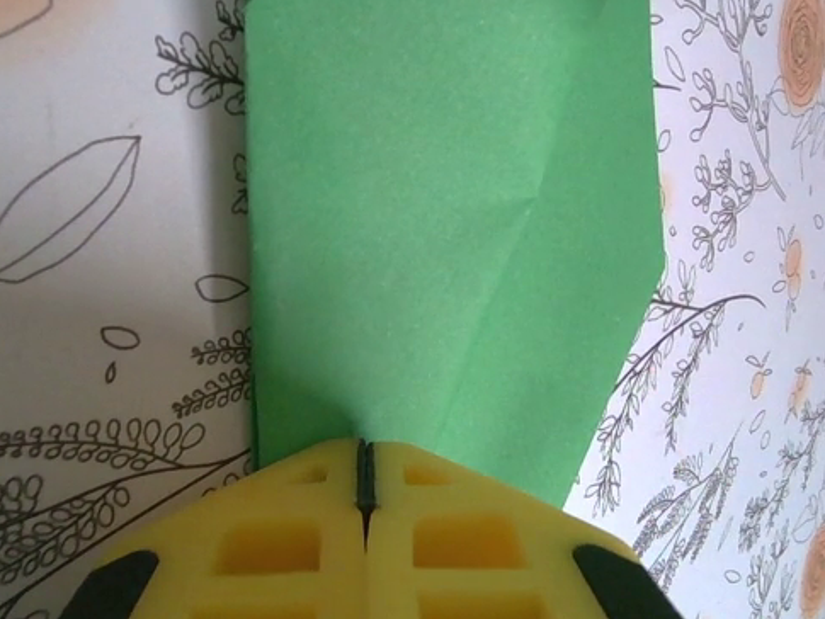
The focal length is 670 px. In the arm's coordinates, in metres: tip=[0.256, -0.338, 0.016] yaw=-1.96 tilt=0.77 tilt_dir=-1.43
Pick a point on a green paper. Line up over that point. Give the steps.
Green paper: at (448, 164)
Where the gripper would land: (349, 467)
Error right in the image ≈ 0.007 m
Error up in the image ≈ 0.043 m
Image right, in the arm's axes = (cos(yaw), sin(yaw)) = (cos(-1.96), sin(-1.96)) = (-0.379, -0.925)
Image up, in the arm's axes = (-sin(yaw), cos(yaw)) = (0.925, -0.379)
Move = error right × image right + error up × image up = 0.007 × (-0.379, -0.925) + 0.043 × (0.925, -0.379) = (0.037, -0.023) m
Goal = tip + move = (0.256, -0.338) + (0.037, -0.023) = (0.293, -0.361) m
Length of the move = √(0.037² + (-0.023)²) = 0.044 m
Lined up before the move (within 0.02 m)? 0.044 ≥ 0.02, so no
